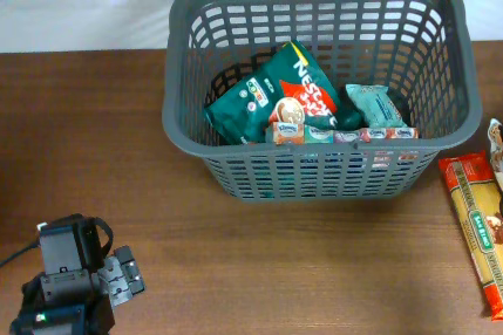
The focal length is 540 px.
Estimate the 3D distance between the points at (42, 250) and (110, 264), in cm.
14.1
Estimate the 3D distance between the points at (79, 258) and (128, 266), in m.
0.160
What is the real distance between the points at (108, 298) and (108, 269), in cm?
13.5
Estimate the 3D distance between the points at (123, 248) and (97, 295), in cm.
17.6
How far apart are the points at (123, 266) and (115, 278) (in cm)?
2.6
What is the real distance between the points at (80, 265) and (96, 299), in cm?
4.5
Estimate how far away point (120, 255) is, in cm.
72.4
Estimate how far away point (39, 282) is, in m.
0.667
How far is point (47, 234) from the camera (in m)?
0.557
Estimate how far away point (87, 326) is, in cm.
51.1
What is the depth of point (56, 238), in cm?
55.8
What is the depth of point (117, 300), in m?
0.700
